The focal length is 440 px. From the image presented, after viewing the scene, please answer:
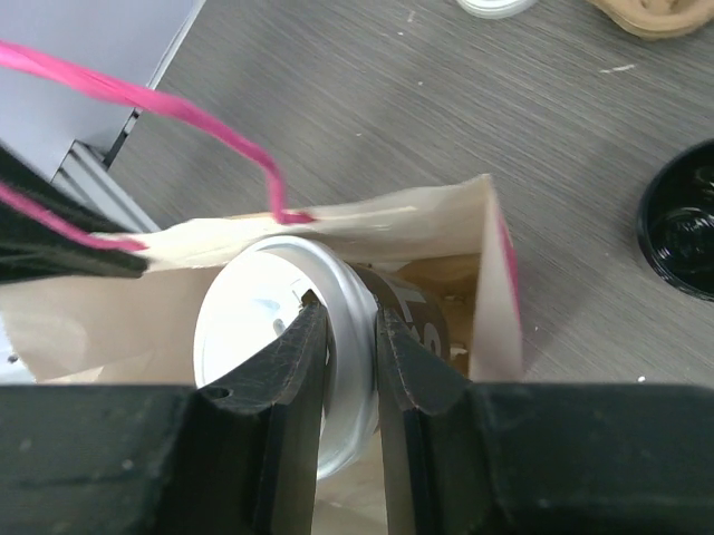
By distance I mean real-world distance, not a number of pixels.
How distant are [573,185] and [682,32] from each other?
11.6 cm

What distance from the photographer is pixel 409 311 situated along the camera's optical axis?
0.641 ft

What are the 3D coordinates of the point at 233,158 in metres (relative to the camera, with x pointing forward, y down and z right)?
(0.475, -0.118, -0.136)

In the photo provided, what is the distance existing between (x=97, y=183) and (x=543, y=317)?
0.545 meters

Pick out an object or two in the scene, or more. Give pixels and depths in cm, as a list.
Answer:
- cup (251, 329): 16.7 cm

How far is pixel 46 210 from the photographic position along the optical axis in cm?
15.2

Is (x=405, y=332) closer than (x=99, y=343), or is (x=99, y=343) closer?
(x=405, y=332)

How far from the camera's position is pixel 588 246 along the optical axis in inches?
13.38

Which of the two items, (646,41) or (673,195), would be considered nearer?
(673,195)

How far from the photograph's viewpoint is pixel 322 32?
0.443 metres

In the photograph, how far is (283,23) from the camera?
1.516 ft

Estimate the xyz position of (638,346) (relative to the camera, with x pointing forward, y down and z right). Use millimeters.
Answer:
(323, 59, 209)

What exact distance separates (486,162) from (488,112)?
4.4 centimetres

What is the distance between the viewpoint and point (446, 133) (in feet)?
1.274

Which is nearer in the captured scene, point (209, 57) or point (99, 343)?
point (99, 343)

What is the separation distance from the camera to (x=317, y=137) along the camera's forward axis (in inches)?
17.25

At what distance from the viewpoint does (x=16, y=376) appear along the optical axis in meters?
0.308
